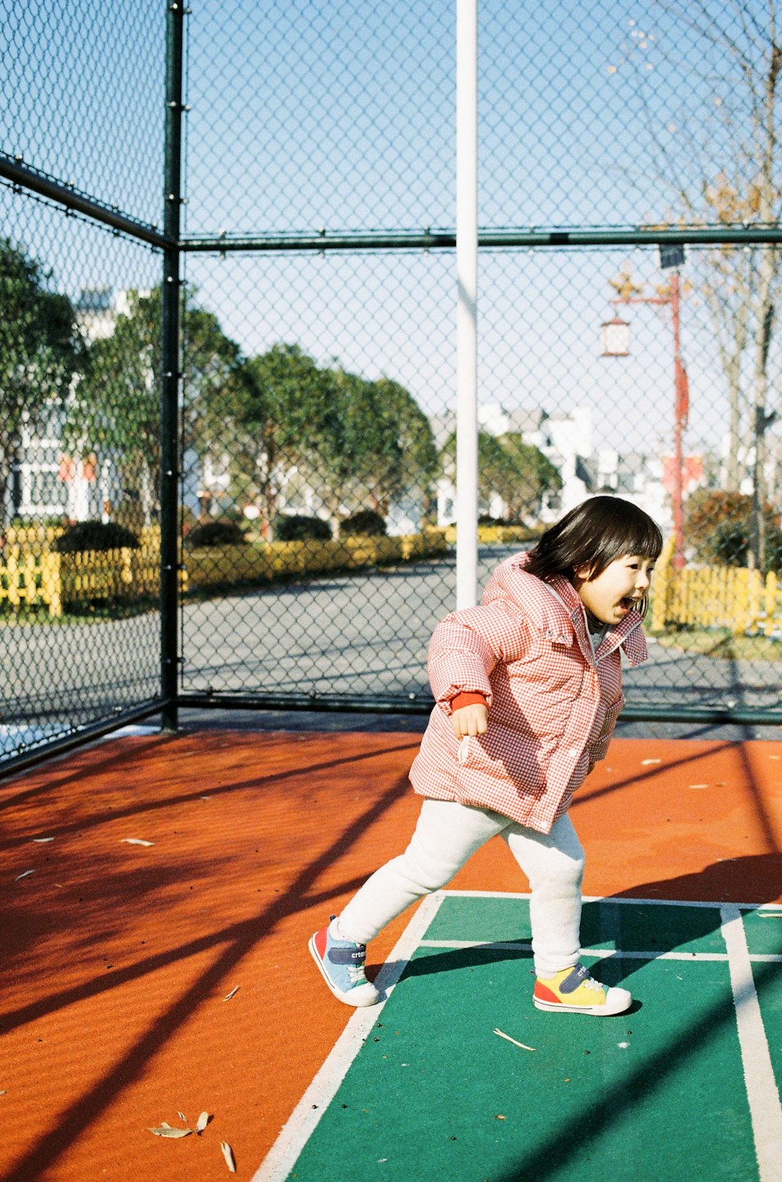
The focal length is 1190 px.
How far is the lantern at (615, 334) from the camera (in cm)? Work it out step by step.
Edges: (615, 317), (615, 356)
Real size ≈ 35.2 cm
Size in pixels = 356 − 317 = 39 px
Depth = focal length × real size / size in pixels = 1190 × 35.2 / 39 = 1074.1 cm
